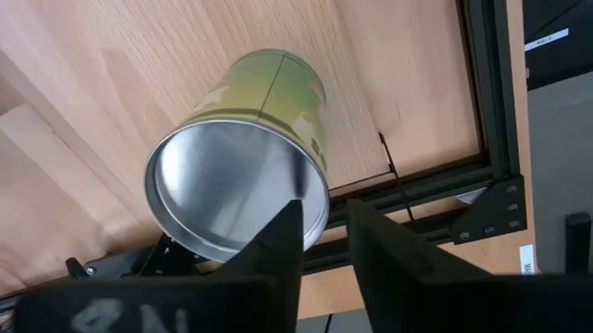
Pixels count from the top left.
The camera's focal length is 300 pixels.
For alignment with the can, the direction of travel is left.
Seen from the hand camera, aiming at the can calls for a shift up.
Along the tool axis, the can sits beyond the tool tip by 0.016 m.
